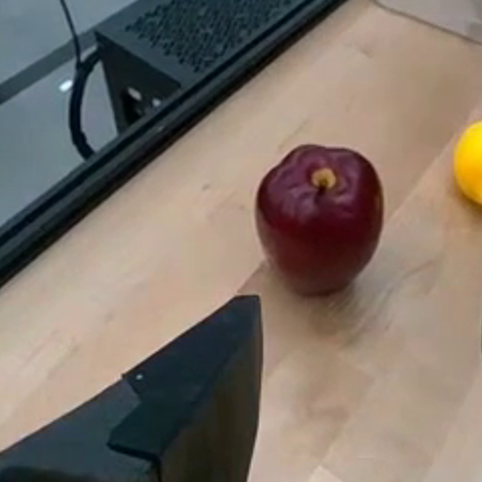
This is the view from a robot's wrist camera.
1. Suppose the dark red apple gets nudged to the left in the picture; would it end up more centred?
yes
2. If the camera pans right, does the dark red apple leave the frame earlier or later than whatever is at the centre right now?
later
